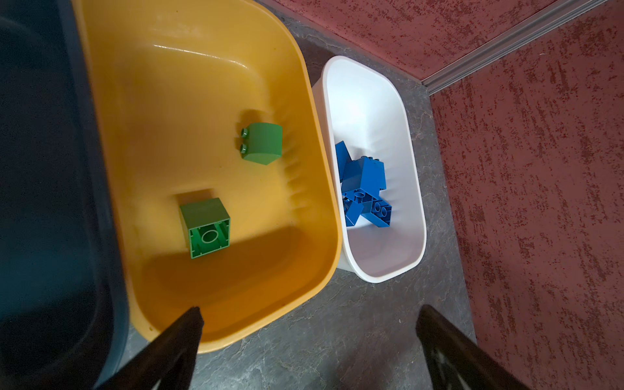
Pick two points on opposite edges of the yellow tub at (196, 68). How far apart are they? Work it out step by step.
Real size ~ 15.9 cm
Edge pixels: (109, 181), (322, 142)
Size in pixels = sqrt((322 - 109)**2 + (181 - 142)**2) = 217 px
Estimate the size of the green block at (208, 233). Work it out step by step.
Real size ~ 4.1 cm
Edge pixels: (201, 201), (213, 251)
Size in pixels = sqrt((213 - 201)**2 + (251 - 201)**2) = 51 px
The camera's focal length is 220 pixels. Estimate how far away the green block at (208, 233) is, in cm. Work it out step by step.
Depth = focal length * real size / size in pixels = 220 * 4.1 / 51 = 17.7 cm
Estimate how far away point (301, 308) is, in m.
0.246
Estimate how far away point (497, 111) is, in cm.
50.3
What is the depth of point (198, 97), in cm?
21.2
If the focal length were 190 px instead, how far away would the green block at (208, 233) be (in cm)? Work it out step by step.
Depth = focal length * real size / size in pixels = 190 * 4.1 / 51 = 15.3 cm
